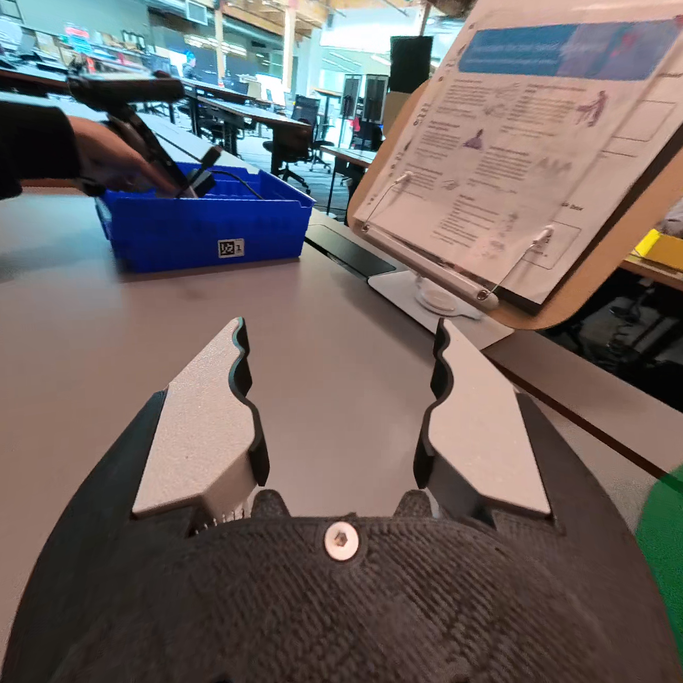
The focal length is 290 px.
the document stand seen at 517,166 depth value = 32.1 centimeters.
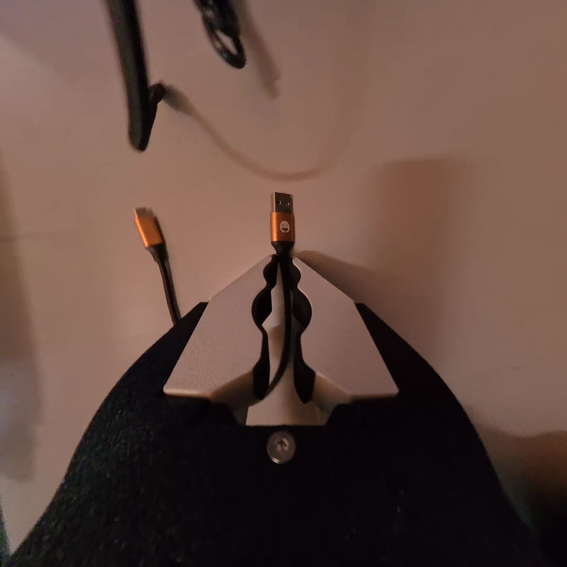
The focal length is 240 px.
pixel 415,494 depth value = 4.4 centimeters.
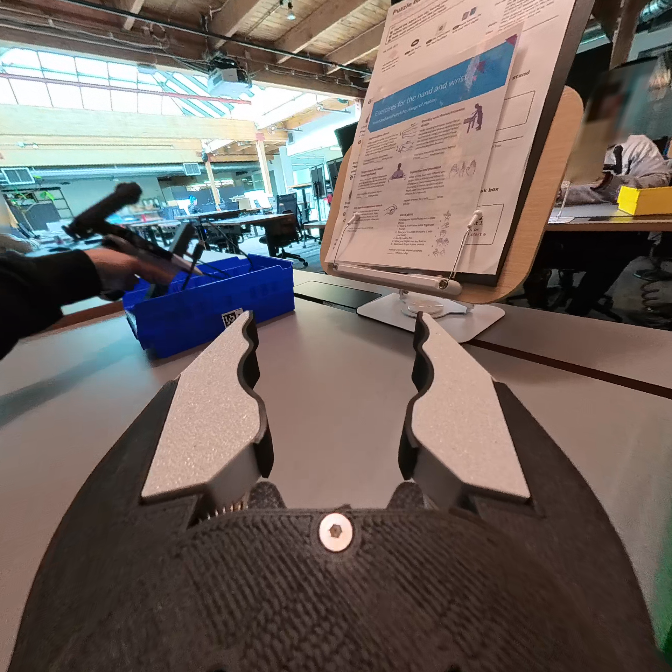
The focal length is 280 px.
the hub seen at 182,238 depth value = 53.8 centimeters.
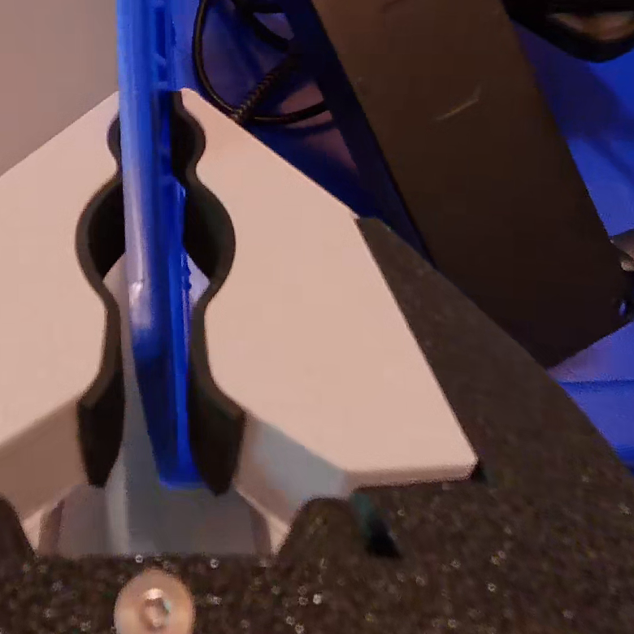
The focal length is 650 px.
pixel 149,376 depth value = 11.1 centimeters.
